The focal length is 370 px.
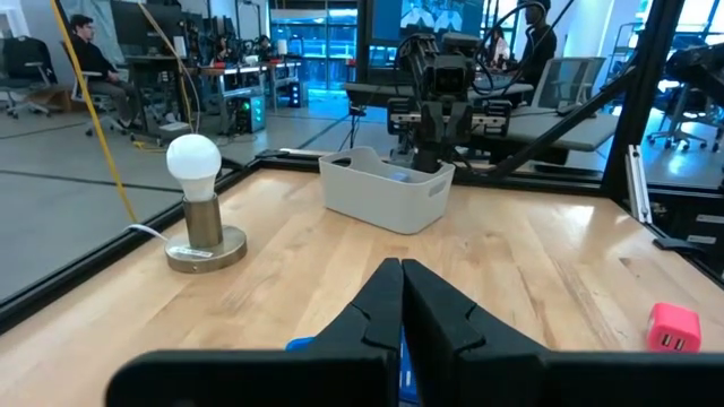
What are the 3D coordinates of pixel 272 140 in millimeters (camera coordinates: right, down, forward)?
(-1063, -770, 4205)

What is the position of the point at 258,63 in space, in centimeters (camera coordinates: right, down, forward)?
(-133.9, -181.7, 460.3)

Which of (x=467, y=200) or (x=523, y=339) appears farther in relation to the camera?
(x=467, y=200)

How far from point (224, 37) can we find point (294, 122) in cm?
131.0

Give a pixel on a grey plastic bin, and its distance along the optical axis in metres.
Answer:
(387, 188), 0.526 metres

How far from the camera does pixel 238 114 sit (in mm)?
4542

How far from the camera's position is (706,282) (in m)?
0.451

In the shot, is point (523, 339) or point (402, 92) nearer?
point (523, 339)

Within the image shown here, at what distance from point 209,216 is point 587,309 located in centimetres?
44.5

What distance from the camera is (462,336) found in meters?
0.063

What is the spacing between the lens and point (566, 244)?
0.533 metres

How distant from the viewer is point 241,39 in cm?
454.7

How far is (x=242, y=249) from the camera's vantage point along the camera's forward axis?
0.469 meters

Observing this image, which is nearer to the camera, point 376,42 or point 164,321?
point 164,321

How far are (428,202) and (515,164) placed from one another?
313mm

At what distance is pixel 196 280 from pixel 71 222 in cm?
275.5

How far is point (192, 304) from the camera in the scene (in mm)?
377

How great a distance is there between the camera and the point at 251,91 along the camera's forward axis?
14.921 feet
